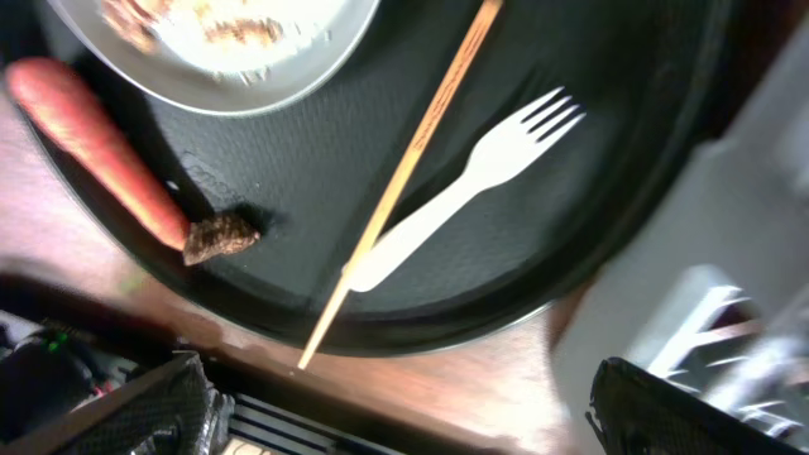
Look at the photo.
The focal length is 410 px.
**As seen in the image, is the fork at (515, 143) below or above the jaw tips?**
Above.

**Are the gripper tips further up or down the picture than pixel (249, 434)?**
Up.

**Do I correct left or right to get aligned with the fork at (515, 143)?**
Right.

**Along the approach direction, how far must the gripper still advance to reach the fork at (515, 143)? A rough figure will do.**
13 centimeters.

